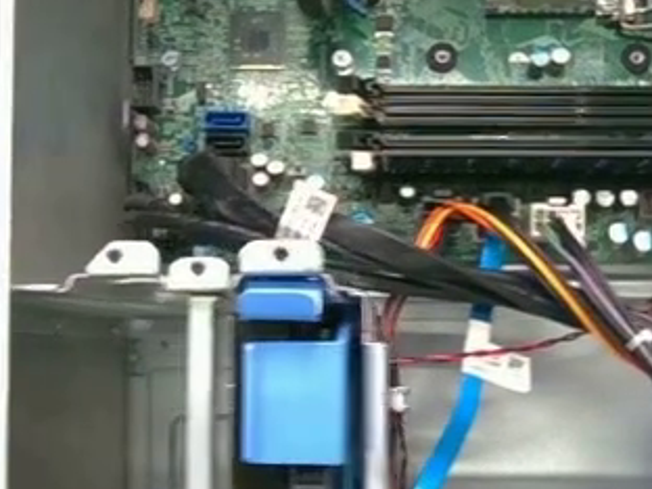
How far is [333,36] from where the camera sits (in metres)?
0.330

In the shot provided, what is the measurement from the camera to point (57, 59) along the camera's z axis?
0.249 meters

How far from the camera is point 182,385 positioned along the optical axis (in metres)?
0.332

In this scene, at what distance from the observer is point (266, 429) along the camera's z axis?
17.4 cm

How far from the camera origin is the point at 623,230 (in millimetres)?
305

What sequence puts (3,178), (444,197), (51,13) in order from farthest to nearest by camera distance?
(444,197) > (51,13) > (3,178)

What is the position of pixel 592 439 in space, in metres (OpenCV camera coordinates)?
(0.107, 0.078, 0.320)

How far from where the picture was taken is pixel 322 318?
183 millimetres

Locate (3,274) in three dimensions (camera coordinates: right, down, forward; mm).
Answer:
(-66, 7, 174)

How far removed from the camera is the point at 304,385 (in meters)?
0.175

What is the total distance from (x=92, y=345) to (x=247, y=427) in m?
0.132

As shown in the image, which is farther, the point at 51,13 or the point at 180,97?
the point at 180,97

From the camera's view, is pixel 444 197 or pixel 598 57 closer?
pixel 444 197

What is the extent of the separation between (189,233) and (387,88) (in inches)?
3.75

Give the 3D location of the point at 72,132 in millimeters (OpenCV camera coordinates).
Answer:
(-76, -33, 259)

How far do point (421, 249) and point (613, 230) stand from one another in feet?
0.310

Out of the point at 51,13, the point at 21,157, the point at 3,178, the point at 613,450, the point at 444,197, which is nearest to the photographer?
the point at 3,178

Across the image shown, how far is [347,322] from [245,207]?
0.086 metres

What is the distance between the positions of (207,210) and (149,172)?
52mm

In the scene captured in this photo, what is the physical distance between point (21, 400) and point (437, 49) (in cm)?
19.7

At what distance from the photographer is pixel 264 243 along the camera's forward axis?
18.0cm

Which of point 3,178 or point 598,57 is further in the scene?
point 598,57

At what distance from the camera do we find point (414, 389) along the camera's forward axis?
0.326 m
